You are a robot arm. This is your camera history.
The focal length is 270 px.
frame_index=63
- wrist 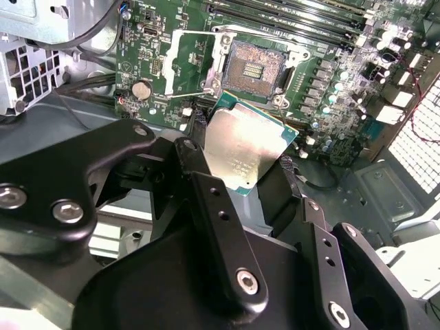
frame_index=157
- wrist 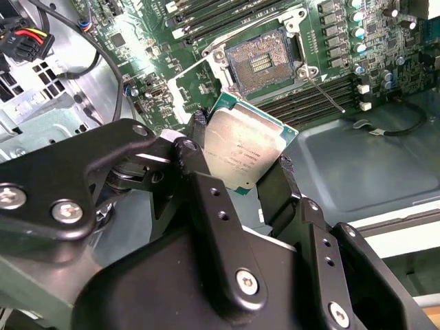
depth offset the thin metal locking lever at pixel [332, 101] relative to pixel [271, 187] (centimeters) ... 14.2
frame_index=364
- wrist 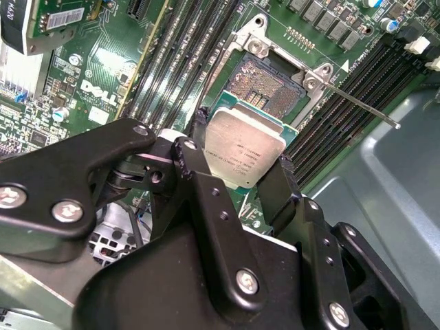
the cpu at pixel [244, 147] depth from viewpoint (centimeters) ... 14.5
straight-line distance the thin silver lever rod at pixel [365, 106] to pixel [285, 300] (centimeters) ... 11.5
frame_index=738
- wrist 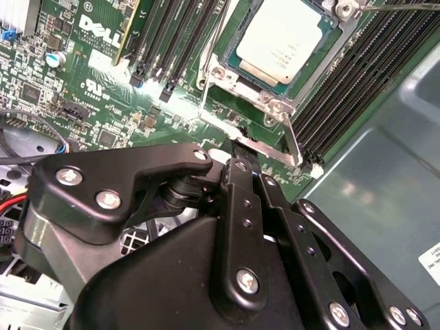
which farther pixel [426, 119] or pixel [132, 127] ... pixel [132, 127]
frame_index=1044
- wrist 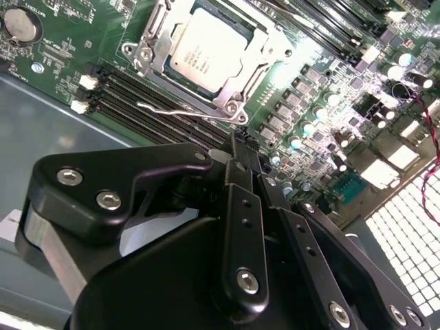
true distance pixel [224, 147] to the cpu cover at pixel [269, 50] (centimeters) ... 7.5
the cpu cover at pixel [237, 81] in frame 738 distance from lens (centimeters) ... 18.1
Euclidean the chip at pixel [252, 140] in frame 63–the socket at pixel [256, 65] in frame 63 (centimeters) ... 16.7
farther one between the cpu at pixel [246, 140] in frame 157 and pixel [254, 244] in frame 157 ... cpu at pixel [246, 140] in frame 157
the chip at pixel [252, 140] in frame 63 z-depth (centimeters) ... 14.3
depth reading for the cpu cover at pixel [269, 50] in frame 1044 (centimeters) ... 17.9
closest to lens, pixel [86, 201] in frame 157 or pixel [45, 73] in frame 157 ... pixel [86, 201] in frame 157
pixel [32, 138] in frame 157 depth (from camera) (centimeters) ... 23.1
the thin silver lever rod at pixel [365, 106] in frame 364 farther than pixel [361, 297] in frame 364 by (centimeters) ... 5.0
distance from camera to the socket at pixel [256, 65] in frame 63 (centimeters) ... 28.3
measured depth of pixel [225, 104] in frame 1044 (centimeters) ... 19.8
